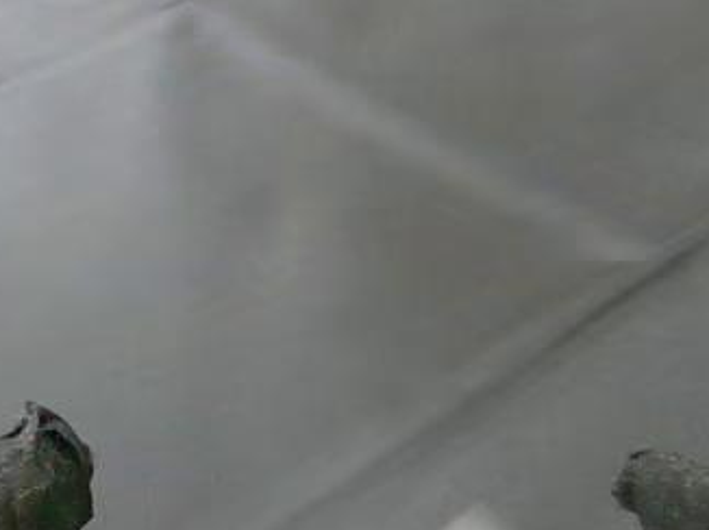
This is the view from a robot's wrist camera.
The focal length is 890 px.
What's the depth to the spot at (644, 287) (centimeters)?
That's 24.5 cm.
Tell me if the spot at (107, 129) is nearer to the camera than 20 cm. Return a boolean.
false
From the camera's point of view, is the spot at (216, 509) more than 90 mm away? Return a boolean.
true
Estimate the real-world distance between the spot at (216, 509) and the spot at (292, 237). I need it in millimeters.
Looks like 97 mm.
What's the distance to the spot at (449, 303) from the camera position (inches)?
Approximately 9.6 in.
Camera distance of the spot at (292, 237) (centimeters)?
It's 26.8 cm away.
